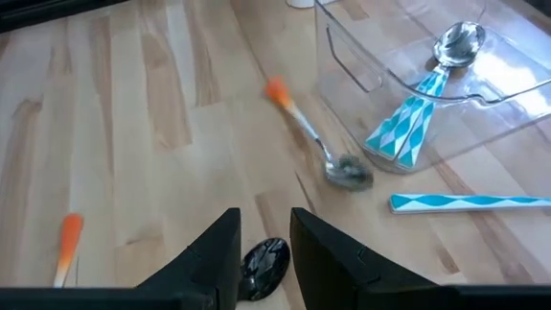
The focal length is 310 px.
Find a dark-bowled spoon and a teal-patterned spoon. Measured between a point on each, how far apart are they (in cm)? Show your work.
Dark-bowled spoon: at (266, 259), depth ≈ 23.9 cm
Teal-patterned spoon: at (404, 202), depth ≈ 25.7 cm
Difference in the image plane ≈ 12.3 cm
Depth difference = 25.7 - 23.9 = 1.8 cm
Straight-line distance = sqrt(difference in the image plane^2 + depth difference^2) = sqrt(12.3^2 + 1.8^2) = 12.4 cm
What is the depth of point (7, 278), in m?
0.27
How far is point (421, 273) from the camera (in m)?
0.24
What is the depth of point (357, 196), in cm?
27.7
